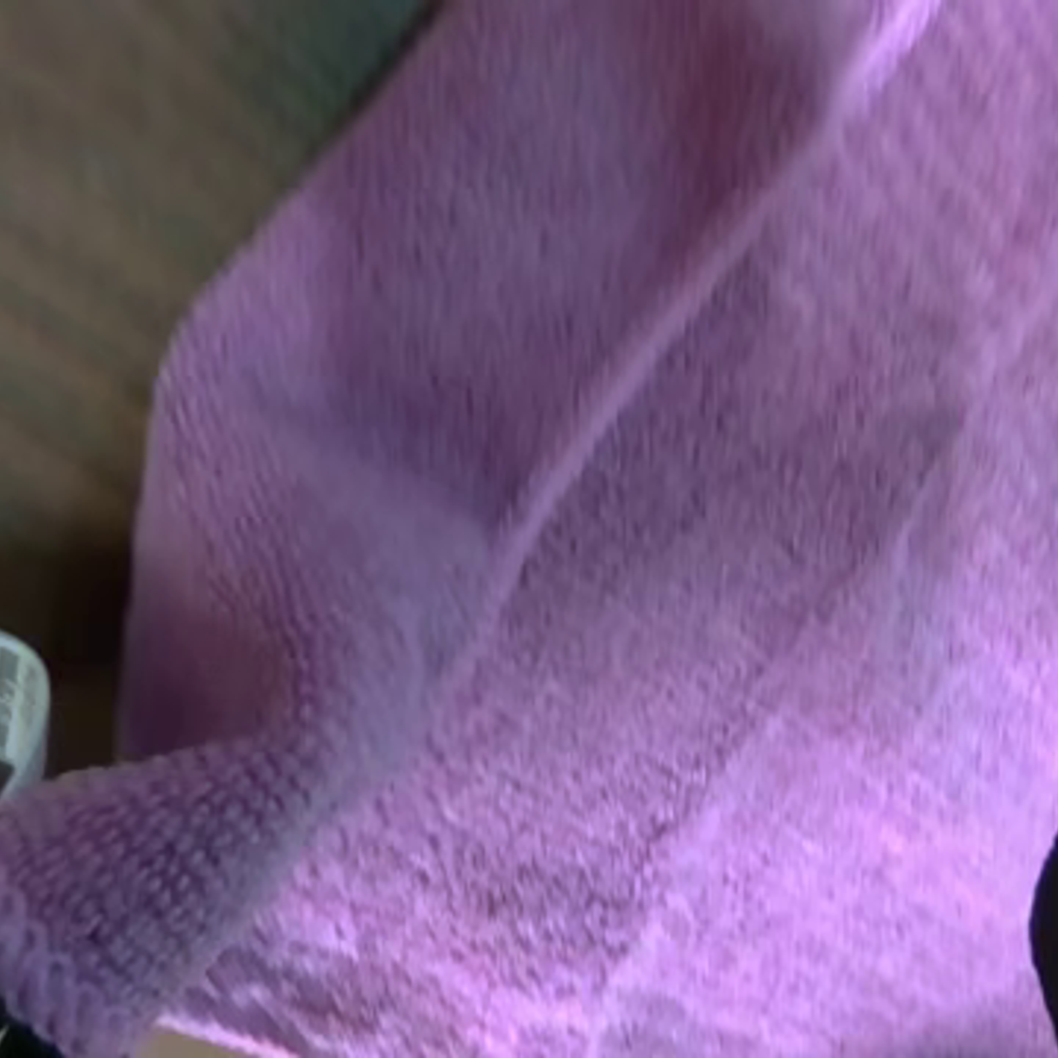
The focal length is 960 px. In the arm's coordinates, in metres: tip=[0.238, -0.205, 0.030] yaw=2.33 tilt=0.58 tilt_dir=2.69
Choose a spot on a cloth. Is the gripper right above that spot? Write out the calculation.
Cloth: at (833, 383)
Spot straight below the gripper: (434, 724)
Error right in the picture ≈ 0.068 m
Error up in the picture ≈ 0.041 m
Picture right, in the arm's axes = (cos(yaw), sin(yaw)) = (cos(2.33), sin(2.33)) = (-0.688, 0.725)
Picture up, in the arm's axes = (-sin(yaw), cos(yaw)) = (-0.725, -0.688)
Move = error right × picture right + error up × picture up = 0.068 × (-0.688, 0.725) + 0.041 × (-0.725, -0.688) = (-0.077, 0.021) m
Target = tip + move = (0.238, -0.205) + (-0.077, 0.021) = (0.161, -0.184) m
Length of the move = √((-0.077)² + 0.021²) = 0.080 m
Lined up (within 0.02 m)? 0.080 ≥ 0.02, so no
